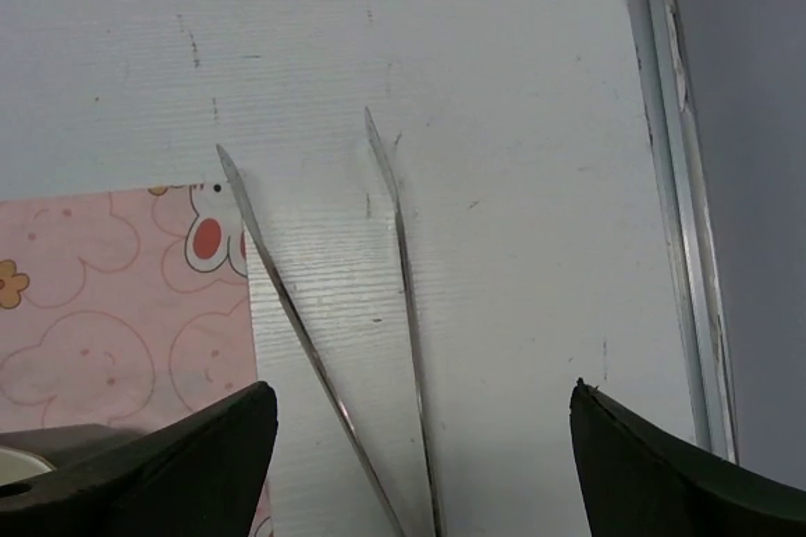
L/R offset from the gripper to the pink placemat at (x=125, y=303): Left: 17.2 centimeters
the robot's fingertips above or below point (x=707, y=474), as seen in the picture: Above
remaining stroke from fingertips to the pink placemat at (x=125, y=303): 12.1 centimeters
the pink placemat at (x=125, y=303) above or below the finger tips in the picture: Above
